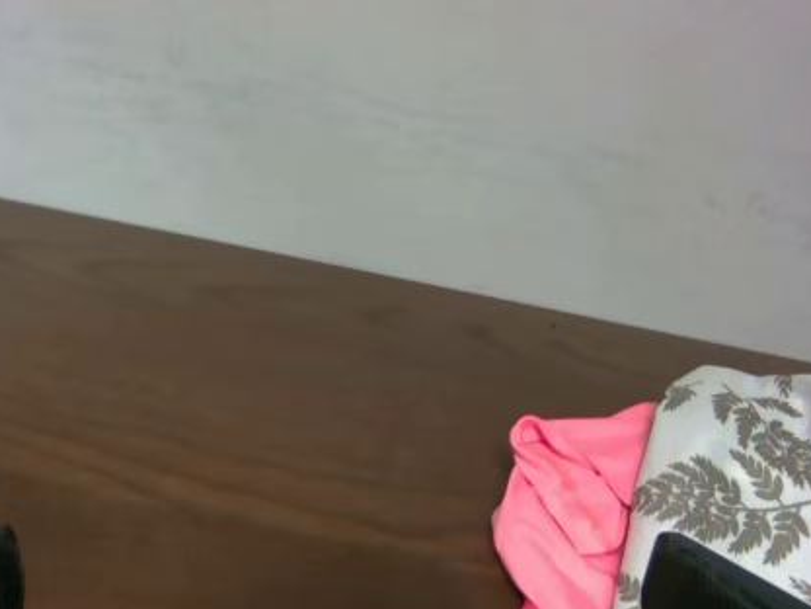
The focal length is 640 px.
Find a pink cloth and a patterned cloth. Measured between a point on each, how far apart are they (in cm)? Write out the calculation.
Pink cloth: pixel (560, 518), depth ≈ 31.2 cm
Patterned cloth: pixel (802, 469), depth ≈ 30.4 cm
Offset in the image plane ≈ 11.8 cm
Depth offset = 31.2 − 30.4 = 0.8 cm
Total distance = √(offset in the image plane² + depth offset²) = √(11.8² + 0.8²) = 11.8 cm
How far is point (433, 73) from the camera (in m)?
0.530
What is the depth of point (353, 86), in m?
0.542
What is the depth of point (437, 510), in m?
0.353
